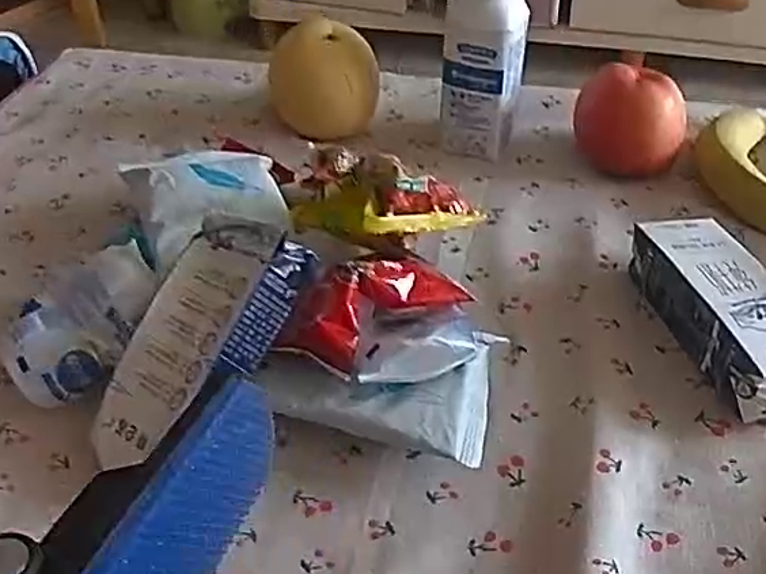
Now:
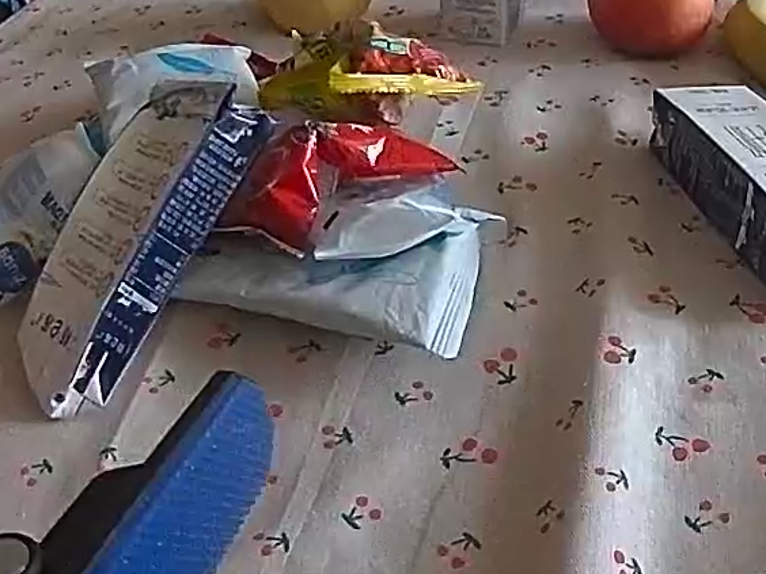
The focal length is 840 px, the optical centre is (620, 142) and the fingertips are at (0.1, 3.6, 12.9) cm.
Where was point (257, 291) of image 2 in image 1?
[308, 405]
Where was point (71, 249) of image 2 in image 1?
[140, 362]
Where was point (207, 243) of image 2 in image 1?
[262, 362]
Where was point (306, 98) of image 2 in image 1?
[335, 225]
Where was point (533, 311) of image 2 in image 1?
[535, 423]
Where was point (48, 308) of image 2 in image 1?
[120, 414]
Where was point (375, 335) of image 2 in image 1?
[410, 445]
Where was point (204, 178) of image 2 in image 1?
[261, 308]
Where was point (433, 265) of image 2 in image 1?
[457, 388]
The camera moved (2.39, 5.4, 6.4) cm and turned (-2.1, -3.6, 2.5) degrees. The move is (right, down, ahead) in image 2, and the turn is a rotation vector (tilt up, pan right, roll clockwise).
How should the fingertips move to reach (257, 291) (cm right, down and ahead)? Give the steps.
In image 1: (308, 405)
Lens distortion: significant, but it mostly cancels in the depth
Corrected for the turn = (308, 405) rotated by (2.1, 3.6, -2.5) degrees = (380, 378)
Shift in x = 380 - 257 = 123 px
Pixels from centre = 380 - 620 = -240 px
Depth = (focal length * move right - pixels from centre * move ahead) / shift = (840 * 2.39 - (-240) * 6.4) / 123 = (2007.6 - (-1536)) / 123 = 3543.6 / 123 = 28.8 cm
Right of the camera ~ -13.5 cm
Down from the camera ~ 5.5 cm
From the fingertips = (right, down, depth) - fingertips = (-13.5, 5.5, 28.8) - (0.1, 3.6, 12.9) = (-13.6, 1.9, 15.9) cm
Between the fingers? no
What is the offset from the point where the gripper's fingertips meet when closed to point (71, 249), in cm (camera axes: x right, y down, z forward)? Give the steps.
In image 1: (140, 362)
Lens distortion: too large to triangulate
Depth by eye ~ 27.4 cm
Right of the camera ~ -21.4 cm
Down from the camera ~ 4.1 cm
From the fingertips = (right, down, depth) - fingertips = (-21.4, 4.1, 27.4) - (0.1, 3.6, 12.9) = (-21.5, 0.5, 14.5) cm
Between the fingers? no
